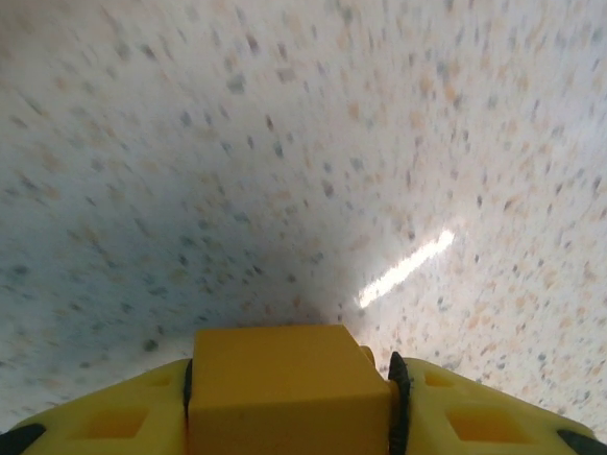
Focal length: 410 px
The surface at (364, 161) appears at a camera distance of 0.107 m.
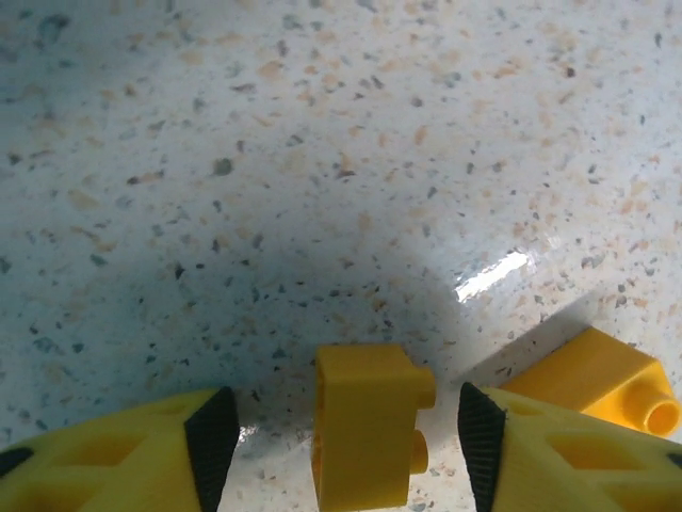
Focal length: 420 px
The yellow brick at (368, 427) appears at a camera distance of 0.082 m.
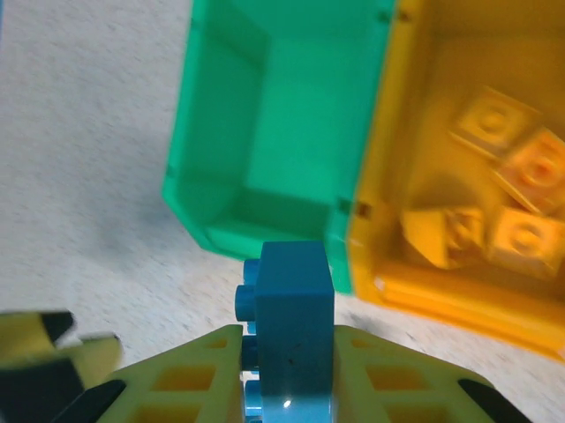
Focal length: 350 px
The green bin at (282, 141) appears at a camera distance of 0.264 m.
